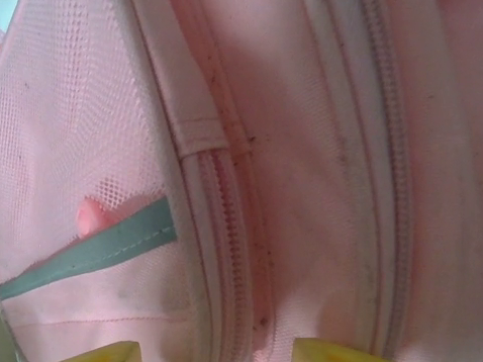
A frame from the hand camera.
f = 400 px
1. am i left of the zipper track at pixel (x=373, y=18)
Yes
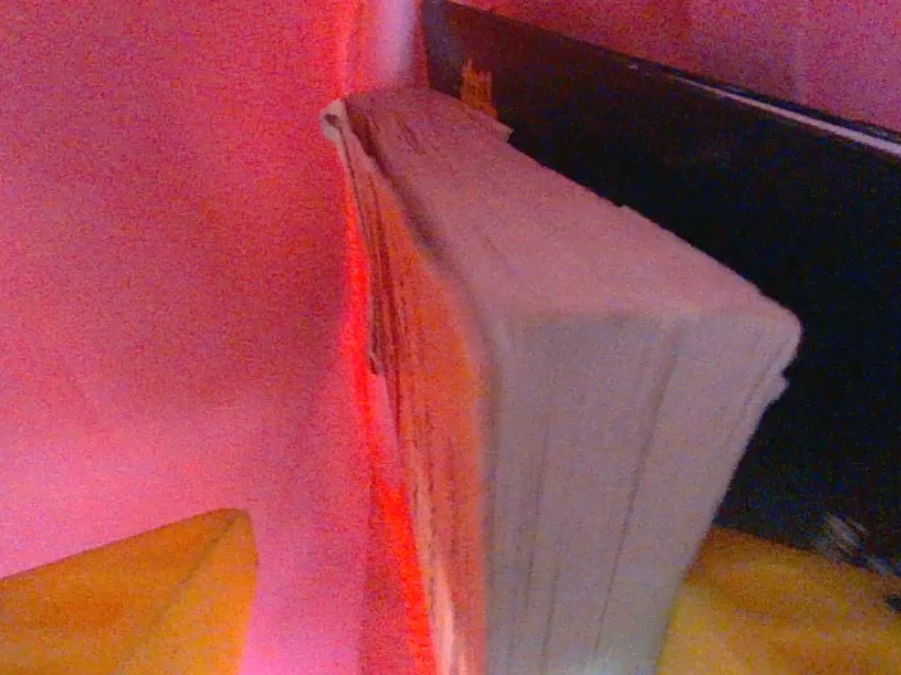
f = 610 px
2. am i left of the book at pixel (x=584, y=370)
Yes
